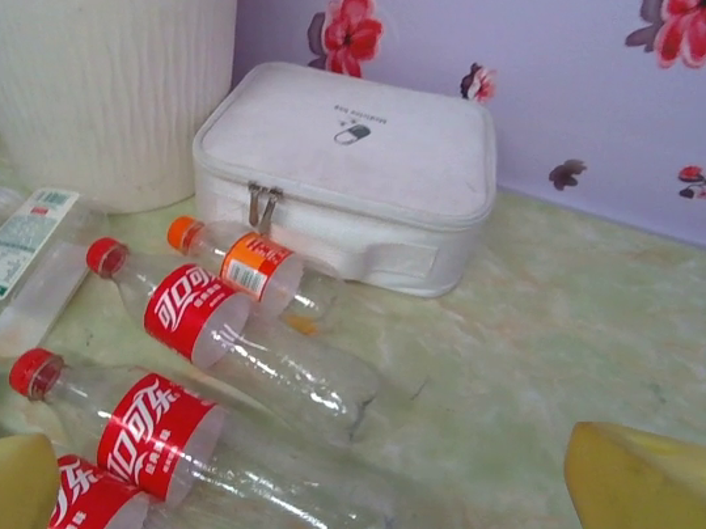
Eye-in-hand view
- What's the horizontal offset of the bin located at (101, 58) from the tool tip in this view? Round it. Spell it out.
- Left fifteen centimetres.
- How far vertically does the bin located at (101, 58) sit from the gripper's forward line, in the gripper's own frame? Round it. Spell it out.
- Up five centimetres.
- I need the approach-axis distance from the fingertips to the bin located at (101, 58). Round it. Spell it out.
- Thirty-four centimetres.
